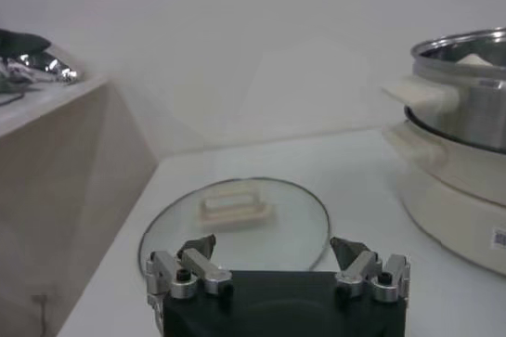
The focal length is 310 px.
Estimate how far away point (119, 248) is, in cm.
46.3
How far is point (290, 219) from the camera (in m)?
0.465
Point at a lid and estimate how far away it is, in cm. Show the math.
Location: (265, 216)
Edges: (150, 227), (329, 223)
Span in the image = √((329 − 150)² + (227 − 223)²) = 179 px
Actual span ≈ 28.4 cm
Depth = focal length × actual span / span in the image = 310 × 28.4 / 179 = 49.2 cm
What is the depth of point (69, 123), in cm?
71.3
